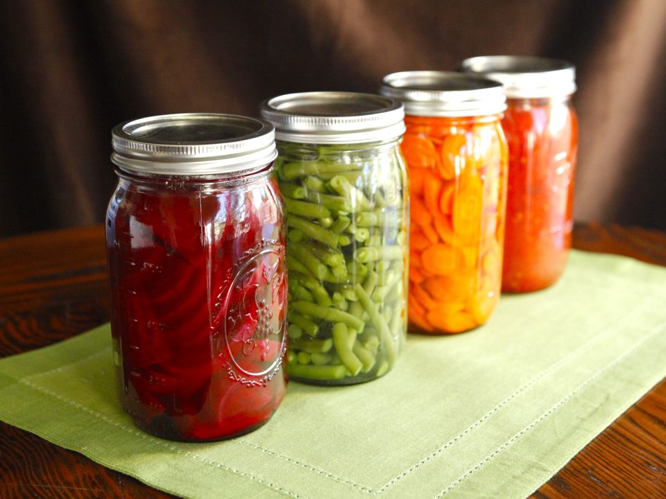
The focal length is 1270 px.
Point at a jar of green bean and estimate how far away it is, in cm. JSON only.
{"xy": [343, 233], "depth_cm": 75.5}
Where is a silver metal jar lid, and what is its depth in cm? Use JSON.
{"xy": [193, 145], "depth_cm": 66.8}
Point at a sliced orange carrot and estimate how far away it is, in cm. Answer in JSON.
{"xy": [468, 206], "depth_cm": 83.3}
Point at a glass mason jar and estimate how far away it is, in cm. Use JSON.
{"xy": [198, 274], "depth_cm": 68.2}
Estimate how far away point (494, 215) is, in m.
0.860
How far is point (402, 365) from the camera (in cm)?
81.5
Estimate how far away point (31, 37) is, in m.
1.005
